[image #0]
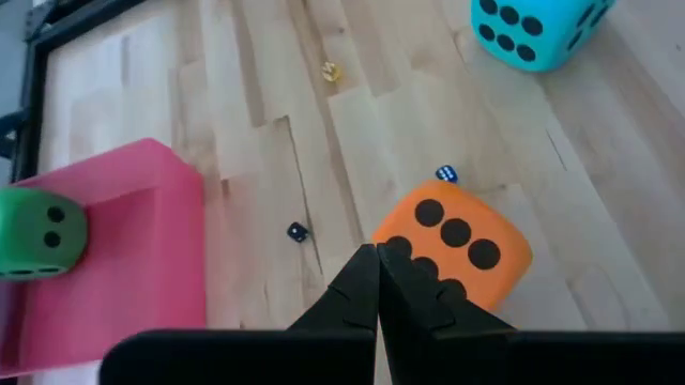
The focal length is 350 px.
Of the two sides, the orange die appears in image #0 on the right.
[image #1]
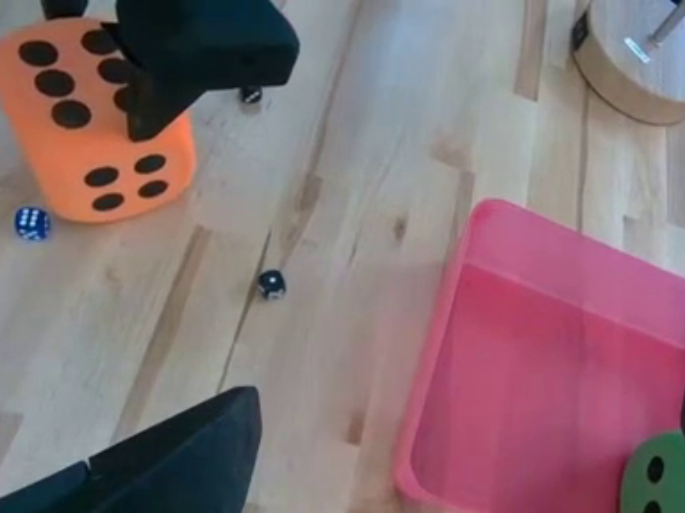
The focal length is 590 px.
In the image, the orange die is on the left.
